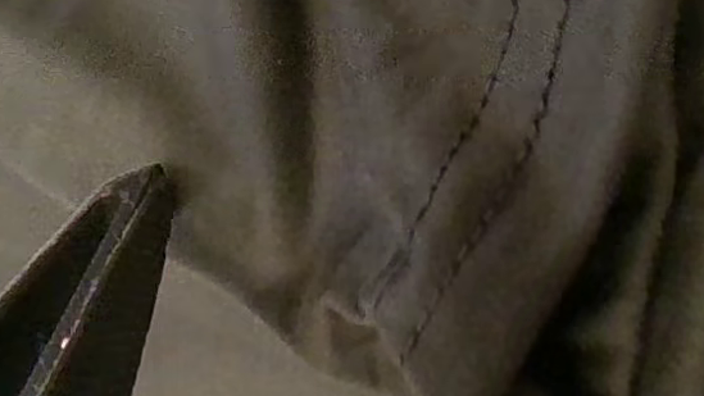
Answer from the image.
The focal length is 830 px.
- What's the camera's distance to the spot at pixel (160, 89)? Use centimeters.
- Roughly 11.9 centimeters from the viewpoint.
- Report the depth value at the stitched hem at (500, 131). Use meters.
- Close to 0.096 meters.
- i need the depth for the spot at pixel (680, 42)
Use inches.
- Around 3.4 inches.
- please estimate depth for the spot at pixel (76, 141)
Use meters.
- I'd say 0.132 meters.
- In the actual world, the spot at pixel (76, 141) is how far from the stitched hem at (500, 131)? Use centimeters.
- I'd say 7.0 centimeters.
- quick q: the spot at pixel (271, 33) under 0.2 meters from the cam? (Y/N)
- Y
